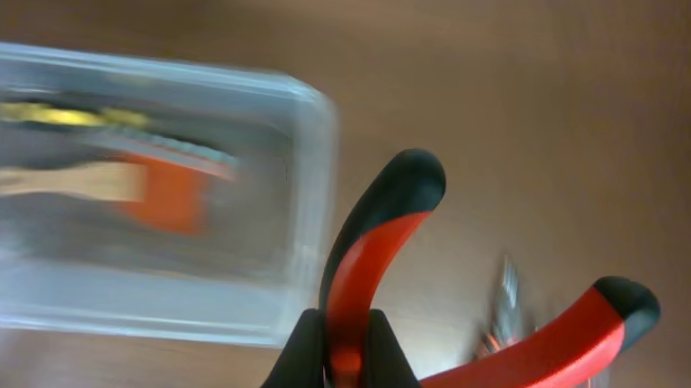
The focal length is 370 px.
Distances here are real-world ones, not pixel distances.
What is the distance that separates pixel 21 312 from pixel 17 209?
0.324ft

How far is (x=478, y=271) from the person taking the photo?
0.366 m

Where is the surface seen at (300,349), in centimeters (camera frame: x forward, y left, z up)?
(7.0, 0.9, -3.0)

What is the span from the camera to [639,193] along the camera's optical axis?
37.4cm

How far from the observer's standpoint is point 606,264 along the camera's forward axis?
37.5cm

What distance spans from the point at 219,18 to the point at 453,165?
26.4 cm

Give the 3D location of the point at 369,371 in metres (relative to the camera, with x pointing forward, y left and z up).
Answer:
(0.064, -0.004, -0.032)

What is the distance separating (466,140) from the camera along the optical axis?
35.9cm

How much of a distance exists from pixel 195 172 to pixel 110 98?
0.104 m

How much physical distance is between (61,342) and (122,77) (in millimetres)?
260

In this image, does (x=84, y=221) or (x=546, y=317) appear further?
(x=546, y=317)

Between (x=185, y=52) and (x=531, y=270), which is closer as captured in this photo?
(x=185, y=52)

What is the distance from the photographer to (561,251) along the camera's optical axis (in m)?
0.371

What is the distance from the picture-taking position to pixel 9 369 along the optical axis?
0.340m

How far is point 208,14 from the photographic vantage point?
0.337m

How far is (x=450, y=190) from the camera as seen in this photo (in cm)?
36.0

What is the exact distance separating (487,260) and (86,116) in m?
0.407

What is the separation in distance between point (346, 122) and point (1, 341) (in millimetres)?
389

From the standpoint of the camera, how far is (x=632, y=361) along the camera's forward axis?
38.2 centimetres

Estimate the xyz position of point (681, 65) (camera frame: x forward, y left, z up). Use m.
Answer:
(0.371, -0.338, 0.129)
